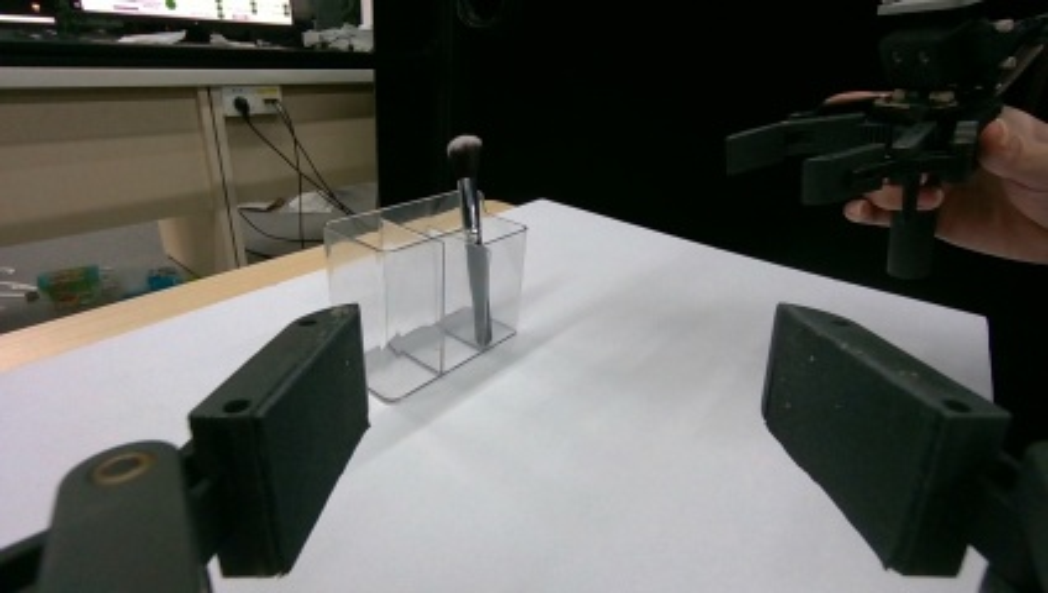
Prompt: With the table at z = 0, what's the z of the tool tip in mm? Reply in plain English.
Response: To bring its tips level with the table, the hand must descend 154 mm.

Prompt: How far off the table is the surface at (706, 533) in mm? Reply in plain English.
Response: Measured up from the table, the surface at (706, 533) is at 0 mm.

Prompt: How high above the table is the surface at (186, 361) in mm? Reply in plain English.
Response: Measured up from the table, the surface at (186, 361) is at 0 mm.

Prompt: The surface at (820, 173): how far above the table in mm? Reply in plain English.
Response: The surface at (820, 173) is 160 mm above the table.

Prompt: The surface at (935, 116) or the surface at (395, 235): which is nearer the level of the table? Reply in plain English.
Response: Of the surface at (935, 116) and the surface at (395, 235), the surface at (395, 235) is lower.

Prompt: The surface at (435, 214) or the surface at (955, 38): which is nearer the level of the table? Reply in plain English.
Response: The one that's lower is the surface at (435, 214).

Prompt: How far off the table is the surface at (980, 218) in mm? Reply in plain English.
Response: Relative to the table, the height of the surface at (980, 218) is 133 mm.

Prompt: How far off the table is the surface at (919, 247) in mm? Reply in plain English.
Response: Relative to the table, the height of the surface at (919, 247) is 110 mm.

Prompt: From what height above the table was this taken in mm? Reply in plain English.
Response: The lens's height over the table is 210 mm.

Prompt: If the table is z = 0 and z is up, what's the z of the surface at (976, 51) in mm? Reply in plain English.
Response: Measured up from the table, the surface at (976, 51) is at 221 mm.

